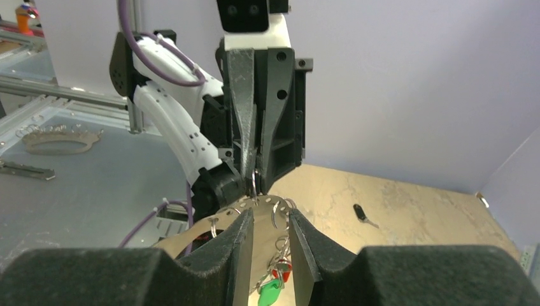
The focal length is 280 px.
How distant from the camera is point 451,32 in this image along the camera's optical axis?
1.985 ft

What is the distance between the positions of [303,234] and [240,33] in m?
0.210

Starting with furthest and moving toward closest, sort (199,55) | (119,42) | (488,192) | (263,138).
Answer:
1. (488,192)
2. (199,55)
3. (119,42)
4. (263,138)

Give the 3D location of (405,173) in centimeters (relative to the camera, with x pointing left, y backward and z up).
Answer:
(-39.6, -83.6, -5.2)

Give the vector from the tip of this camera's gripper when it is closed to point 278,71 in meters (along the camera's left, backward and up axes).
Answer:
(-0.005, -0.072, 0.103)

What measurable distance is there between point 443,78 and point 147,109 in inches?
26.37

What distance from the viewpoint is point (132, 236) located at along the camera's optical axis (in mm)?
496

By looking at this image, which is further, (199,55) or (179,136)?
(199,55)

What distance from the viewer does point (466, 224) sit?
72.4 cm

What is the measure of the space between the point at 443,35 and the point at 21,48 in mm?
1423

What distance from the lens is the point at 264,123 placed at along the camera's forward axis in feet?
0.650

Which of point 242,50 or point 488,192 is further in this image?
point 488,192

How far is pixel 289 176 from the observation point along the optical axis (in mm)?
733

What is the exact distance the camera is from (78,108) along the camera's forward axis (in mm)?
760

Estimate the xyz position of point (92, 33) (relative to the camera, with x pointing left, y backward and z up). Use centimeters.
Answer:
(49.6, -73.9, 33.2)

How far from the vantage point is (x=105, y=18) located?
708 millimetres

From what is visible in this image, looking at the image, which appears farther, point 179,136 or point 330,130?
point 330,130

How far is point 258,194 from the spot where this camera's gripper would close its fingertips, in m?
0.036

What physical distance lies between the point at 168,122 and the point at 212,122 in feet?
0.464

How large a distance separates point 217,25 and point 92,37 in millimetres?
400

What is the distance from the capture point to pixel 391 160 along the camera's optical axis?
0.811m

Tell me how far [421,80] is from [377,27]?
179 mm

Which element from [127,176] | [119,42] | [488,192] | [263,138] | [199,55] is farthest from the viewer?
[488,192]

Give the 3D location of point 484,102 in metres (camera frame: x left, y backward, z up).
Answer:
(-0.538, -0.699, 0.137)

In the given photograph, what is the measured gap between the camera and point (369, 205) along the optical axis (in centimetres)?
70.5

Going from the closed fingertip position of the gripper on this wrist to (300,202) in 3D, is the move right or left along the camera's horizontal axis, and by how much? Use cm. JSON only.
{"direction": "right", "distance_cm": 6.3}

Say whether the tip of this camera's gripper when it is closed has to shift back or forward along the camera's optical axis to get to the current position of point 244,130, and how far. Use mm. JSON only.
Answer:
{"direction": "forward", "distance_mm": 48}
